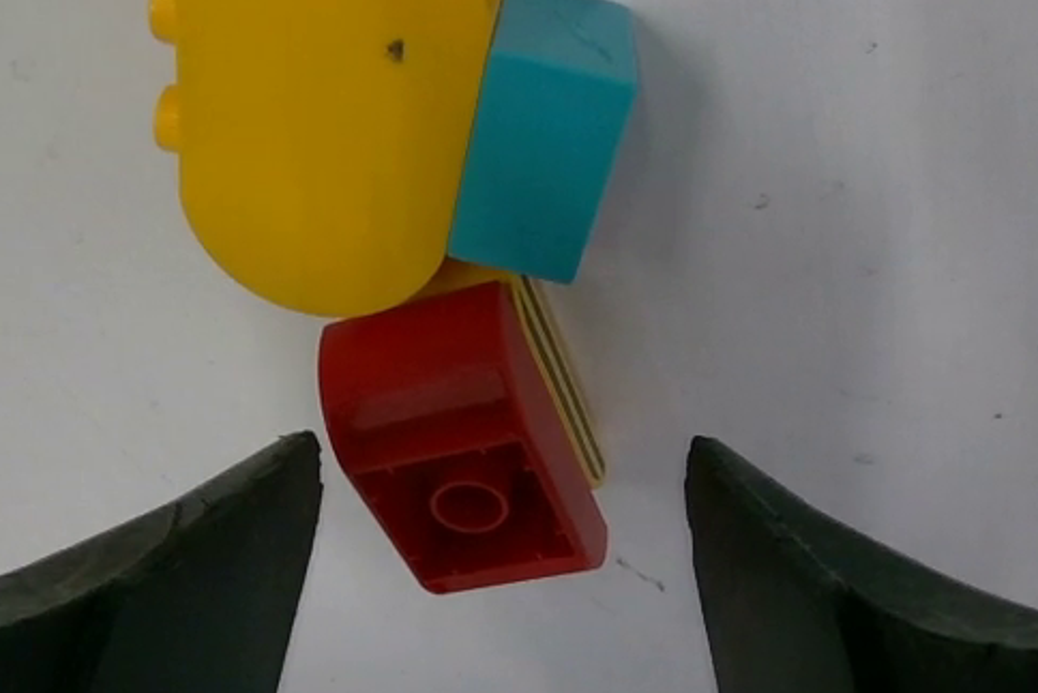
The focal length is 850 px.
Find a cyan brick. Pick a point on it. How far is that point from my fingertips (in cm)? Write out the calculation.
Where the fingertips would meet: pixel (498, 451), depth ≈ 14.9 cm
Cyan brick: pixel (545, 127), depth ≈ 10.7 cm
Ahead = object depth - fingertip depth = 10.7 - 14.9 = -4.2 cm
Right of the fingertips ≈ 0.7 cm
Down from the fingertips ≈ -4.6 cm
Total distance = √(ahead² + right² + down²) = √((-4.2)² + 0.7² + (-4.6)²) = 6.3 cm
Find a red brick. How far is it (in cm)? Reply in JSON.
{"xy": [460, 460], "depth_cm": 13.6}
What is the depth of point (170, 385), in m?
0.18
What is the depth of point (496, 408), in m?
0.13
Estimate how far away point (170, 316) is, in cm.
17.1
